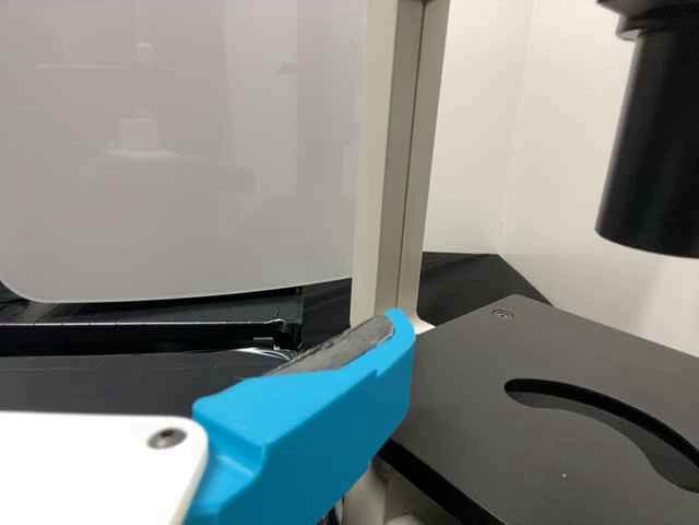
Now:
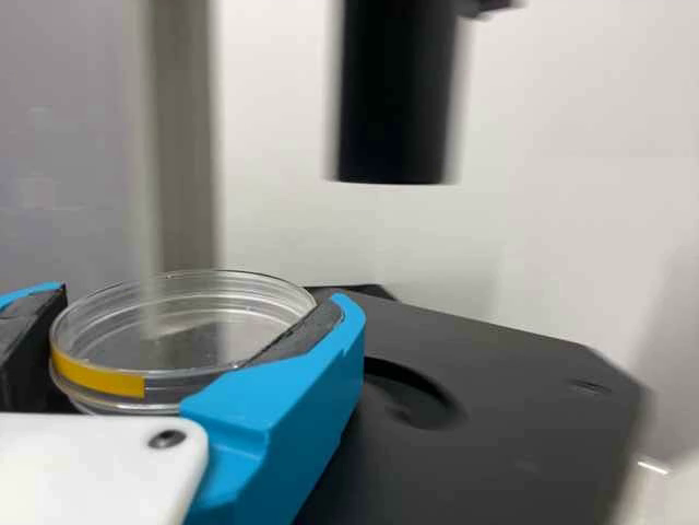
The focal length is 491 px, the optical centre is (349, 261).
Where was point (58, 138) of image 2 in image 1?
[257, 181]
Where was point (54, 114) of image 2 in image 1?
[257, 161]
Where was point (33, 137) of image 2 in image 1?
[238, 180]
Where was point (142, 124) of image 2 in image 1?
[368, 194]
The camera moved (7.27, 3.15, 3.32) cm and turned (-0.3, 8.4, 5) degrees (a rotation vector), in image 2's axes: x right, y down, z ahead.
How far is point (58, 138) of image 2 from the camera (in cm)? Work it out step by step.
In image 1: (257, 181)
Lens distortion: small
Without the rotation = (257, 181) rotated by (0.3, -8.4, -5) degrees = (173, 187)
Disparity in x = 173 - 58 = 115 px
Pixels from centre = 173 - 349 = -176 px
Depth = (focal length * move right - pixels from centre * move ahead) / disparity = (491 * 7.27 - (-176) * 3.32) / 115 = (3569.57 - (-584.32)) / 115 = 4153.89 / 115 = 36.1 cm
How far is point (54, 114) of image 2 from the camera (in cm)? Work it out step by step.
In image 1: (257, 161)
Lens distortion: small
Without the rotation = (257, 161) rotated by (0.3, -8.4, -5) degrees = (171, 166)
Disparity in x = 171 - 54 = 117 px
Pixels from centre = 171 - 349 = -178 px
Depth = (focal length * move right - pixels from centre * move ahead) / disparity = (491 * 7.27 - (-178) * 3.32) / 117 = (3569.57 - (-590.96)) / 117 = 4160.53 / 117 = 35.6 cm
